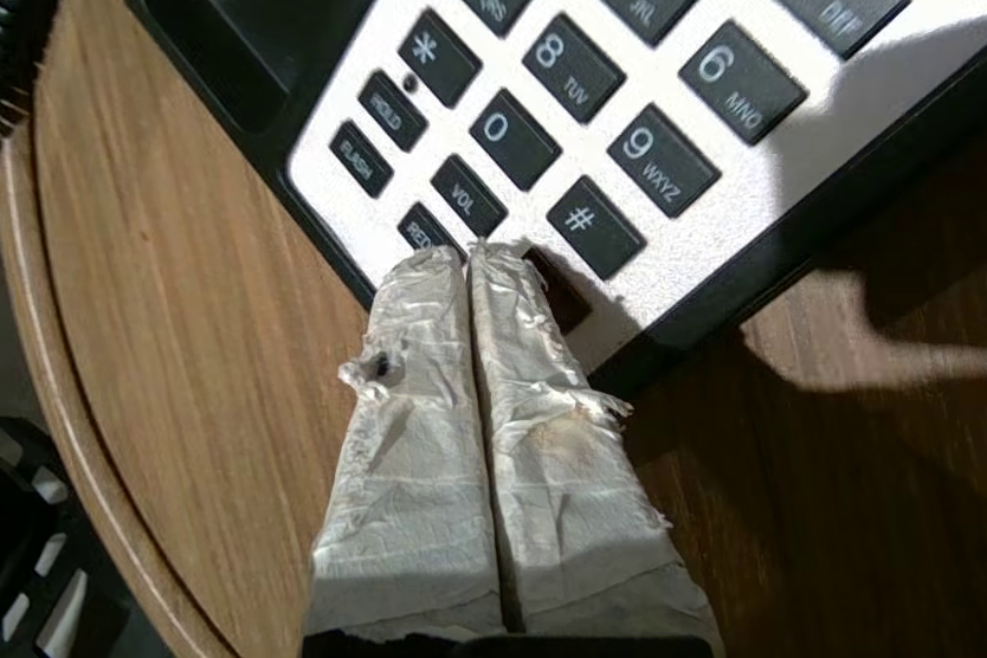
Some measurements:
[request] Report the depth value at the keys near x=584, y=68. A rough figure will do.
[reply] 12cm
